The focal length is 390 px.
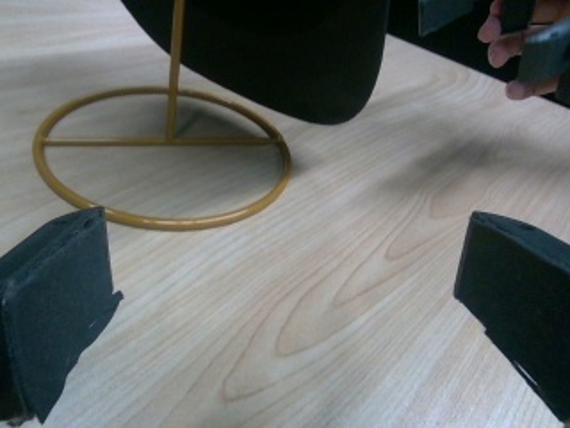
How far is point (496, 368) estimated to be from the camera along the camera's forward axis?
0.573 feet

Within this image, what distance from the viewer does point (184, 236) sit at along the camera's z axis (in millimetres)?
190

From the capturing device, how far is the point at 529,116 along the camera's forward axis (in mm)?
444

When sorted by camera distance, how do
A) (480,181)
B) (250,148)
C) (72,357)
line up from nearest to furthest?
(72,357), (250,148), (480,181)

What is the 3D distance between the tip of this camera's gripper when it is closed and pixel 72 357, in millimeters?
62

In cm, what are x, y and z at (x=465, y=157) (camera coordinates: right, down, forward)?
(14.7, -4.6, 33.1)

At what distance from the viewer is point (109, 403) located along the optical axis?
12.4 cm

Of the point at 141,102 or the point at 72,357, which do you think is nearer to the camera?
the point at 72,357

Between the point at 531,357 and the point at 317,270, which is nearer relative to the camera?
the point at 531,357

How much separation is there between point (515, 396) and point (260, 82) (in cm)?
19.8

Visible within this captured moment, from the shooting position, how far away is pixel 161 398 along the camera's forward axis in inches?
5.10

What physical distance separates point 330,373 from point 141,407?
7.1 cm

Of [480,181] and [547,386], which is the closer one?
[547,386]

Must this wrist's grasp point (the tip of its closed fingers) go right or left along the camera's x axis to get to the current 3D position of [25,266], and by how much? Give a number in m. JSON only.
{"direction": "left", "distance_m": 0.042}

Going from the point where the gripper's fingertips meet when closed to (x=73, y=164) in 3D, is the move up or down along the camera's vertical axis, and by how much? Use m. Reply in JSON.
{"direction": "up", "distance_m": 0.036}

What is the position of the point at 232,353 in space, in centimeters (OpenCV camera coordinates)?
(-2.1, 5.5, 14.9)

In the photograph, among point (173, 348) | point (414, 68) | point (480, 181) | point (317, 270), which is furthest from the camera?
point (414, 68)

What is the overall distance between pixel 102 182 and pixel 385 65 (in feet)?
1.289

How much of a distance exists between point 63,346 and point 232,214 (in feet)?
0.455

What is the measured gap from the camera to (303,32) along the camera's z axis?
0.189m

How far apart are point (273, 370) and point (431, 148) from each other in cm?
24.7

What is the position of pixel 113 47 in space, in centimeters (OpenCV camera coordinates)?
(-16.4, -15.9, 35.2)

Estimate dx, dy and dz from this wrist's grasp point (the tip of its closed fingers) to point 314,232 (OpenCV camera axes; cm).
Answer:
(1.7, 0.3, 10.1)

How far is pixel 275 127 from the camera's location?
0.300m

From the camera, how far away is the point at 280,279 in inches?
7.25

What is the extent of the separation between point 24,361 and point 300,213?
17.7 centimetres

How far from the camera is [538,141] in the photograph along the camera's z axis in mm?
394
